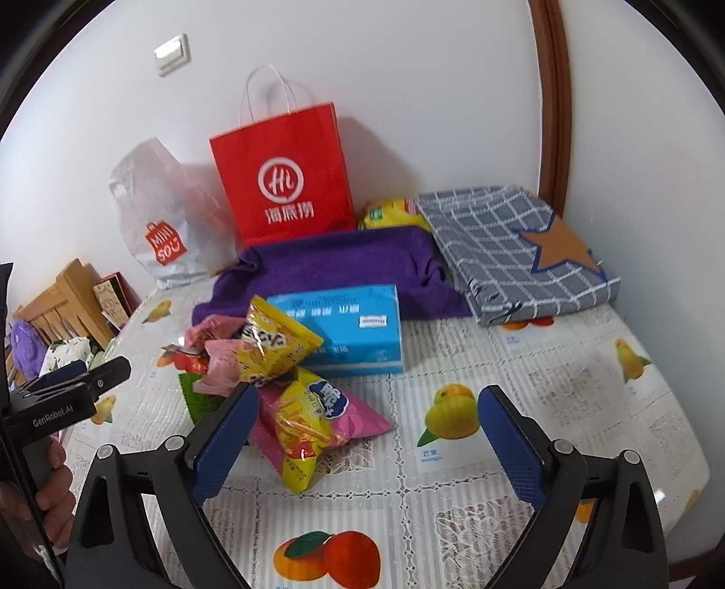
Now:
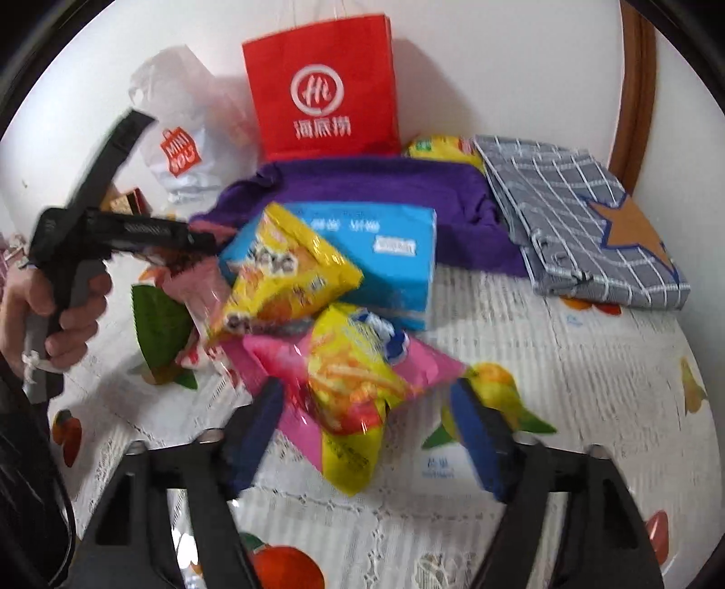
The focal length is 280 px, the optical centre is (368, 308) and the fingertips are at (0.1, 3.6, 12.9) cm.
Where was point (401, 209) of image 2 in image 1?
[371, 289]
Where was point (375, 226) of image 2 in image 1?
[356, 308]
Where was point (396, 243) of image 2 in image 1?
[374, 319]
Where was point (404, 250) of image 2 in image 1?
[379, 323]
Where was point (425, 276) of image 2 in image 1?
[397, 338]
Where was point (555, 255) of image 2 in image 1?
[488, 297]
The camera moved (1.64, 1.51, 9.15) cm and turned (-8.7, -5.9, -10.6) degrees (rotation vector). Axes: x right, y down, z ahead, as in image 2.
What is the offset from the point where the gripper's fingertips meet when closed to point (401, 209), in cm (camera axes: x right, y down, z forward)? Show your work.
In image 1: (371, 289)
Lens distortion: too large to triangulate
Depth by eye: about 21.3 cm
Right of the camera: about 2.6 cm
Down from the camera: about -7.9 cm
From the fingertips = (right, down, depth) - fingertips = (2.6, -7.9, 21.3) - (0.1, 3.6, 12.9) = (2.5, -11.5, 8.4) cm
Would closing now pinch that exact spot? no
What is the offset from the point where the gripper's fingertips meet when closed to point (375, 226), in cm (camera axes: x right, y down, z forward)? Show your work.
In image 1: (356, 308)
Lens distortion: small
Without the rotation = (356, 308) rotated by (8.7, 5.9, 10.6) degrees = (389, 266)
Parallax in y = 266 - 226 = 40 px
Pixels from centre = 266 - 308 = -42 px
Depth = (focal length * move down - pixels from centre * move ahead) / parallax = (280 * 1.51 - (-42) * 9.15) / 40 = (422.8 - (-384.3)) / 40 = 807.1 / 40 = 20.2 cm
Right of the camera: about 0.5 cm
Down from the camera: about -6.1 cm
From the fingertips = (right, down, depth) - fingertips = (0.5, -6.1, 20.2) - (0.1, 3.6, 12.9) = (0.4, -9.7, 7.3) cm
Would closing now pinch that exact spot? no
